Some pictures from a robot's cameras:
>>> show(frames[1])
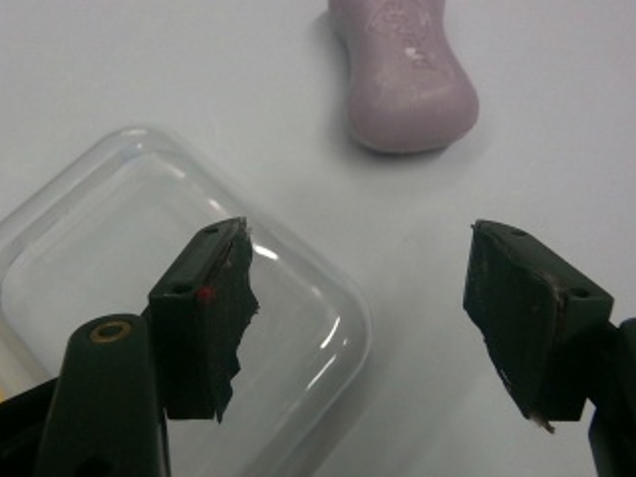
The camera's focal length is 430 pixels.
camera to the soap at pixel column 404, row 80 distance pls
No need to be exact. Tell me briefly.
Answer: I'd estimate 16 cm.
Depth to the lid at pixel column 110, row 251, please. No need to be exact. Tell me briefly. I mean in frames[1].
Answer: Around 17 cm.
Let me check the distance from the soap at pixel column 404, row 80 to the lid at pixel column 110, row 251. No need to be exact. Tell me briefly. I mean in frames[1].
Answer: It's about 13 cm.
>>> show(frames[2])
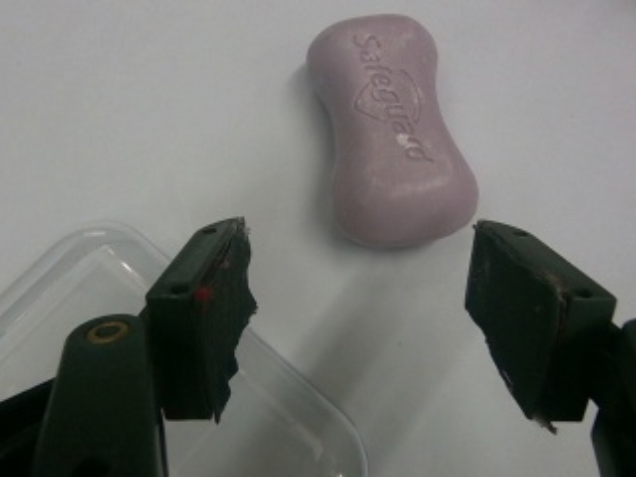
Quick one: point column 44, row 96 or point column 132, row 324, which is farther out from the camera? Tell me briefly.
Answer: Point column 44, row 96 is further.
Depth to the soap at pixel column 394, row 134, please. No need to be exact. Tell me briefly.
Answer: About 15 cm.
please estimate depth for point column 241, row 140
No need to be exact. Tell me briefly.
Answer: It's about 18 cm away.
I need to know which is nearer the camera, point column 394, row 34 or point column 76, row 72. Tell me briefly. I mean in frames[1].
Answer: Point column 394, row 34 is the nearer one.
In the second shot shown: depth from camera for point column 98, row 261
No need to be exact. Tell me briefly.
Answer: Depth: 17 cm.
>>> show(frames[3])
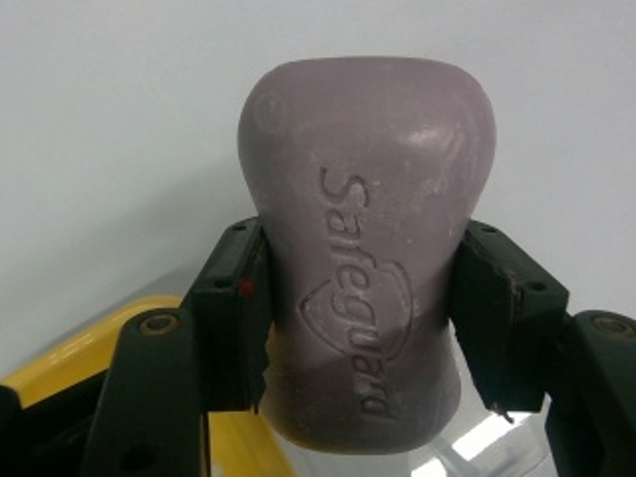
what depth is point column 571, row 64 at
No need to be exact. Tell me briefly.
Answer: 20 cm from the camera.
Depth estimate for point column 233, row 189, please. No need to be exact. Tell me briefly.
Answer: Point column 233, row 189 sits about 19 cm away.
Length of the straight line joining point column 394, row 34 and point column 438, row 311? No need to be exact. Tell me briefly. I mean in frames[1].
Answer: Looks like 11 cm.
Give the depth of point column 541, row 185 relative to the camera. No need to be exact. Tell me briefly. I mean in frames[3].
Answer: Looks like 19 cm.
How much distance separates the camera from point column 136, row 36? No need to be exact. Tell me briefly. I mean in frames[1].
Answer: Looks like 21 cm.
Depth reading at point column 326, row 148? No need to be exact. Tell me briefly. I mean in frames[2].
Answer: Looks like 18 cm.
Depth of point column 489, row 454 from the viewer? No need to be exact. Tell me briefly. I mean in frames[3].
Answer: Maybe 17 cm.
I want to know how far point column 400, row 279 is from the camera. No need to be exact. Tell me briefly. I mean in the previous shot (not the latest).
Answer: Point column 400, row 279 sits about 16 cm away.
